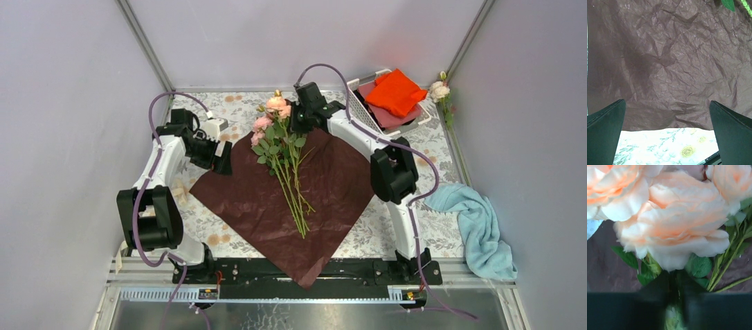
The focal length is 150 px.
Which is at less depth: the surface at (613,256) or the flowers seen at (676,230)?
flowers seen at (676,230)
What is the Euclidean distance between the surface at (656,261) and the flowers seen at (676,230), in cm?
2.5
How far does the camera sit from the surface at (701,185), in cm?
9.5
